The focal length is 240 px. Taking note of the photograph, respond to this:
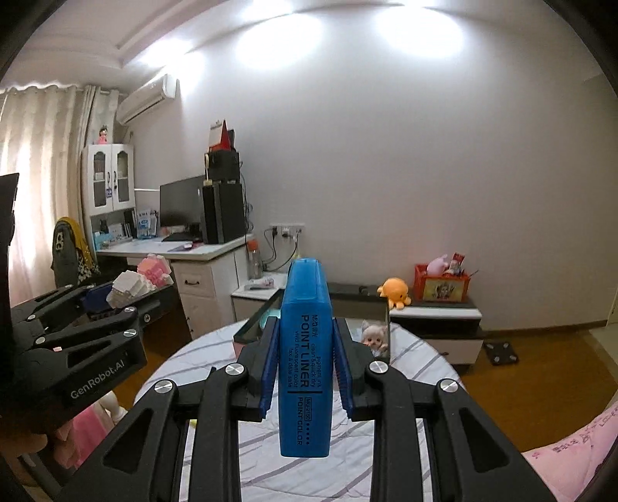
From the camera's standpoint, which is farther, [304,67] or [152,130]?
[152,130]

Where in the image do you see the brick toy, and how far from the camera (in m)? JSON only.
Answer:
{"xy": [137, 280], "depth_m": 0.129}

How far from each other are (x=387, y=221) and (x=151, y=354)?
1.867 metres

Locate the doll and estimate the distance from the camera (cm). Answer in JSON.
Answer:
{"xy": [373, 335], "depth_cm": 37.2}

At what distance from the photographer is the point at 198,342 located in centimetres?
46.9

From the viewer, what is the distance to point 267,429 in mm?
269

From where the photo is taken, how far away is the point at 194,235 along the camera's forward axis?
1.593m

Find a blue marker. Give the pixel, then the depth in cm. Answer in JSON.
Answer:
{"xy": [305, 367], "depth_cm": 9.1}

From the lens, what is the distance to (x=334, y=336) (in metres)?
0.100

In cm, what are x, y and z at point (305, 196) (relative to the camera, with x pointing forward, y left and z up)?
(148.2, -0.9, 43.5)

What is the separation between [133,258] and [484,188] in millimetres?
2401

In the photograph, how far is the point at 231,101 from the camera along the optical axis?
4.639 feet

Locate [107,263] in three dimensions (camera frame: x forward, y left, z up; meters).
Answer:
(1.616, 1.776, 0.012)

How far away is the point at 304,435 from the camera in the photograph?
81mm

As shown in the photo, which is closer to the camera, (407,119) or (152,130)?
(407,119)

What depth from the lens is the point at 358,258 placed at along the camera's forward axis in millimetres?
1499

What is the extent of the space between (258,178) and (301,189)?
1.053 feet

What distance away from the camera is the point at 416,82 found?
1.056 m

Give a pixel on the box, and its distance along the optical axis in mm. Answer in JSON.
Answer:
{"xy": [255, 321], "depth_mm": 483}

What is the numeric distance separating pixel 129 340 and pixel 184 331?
1.931 metres

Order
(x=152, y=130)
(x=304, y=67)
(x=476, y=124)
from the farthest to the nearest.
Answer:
(x=152, y=130) > (x=304, y=67) > (x=476, y=124)
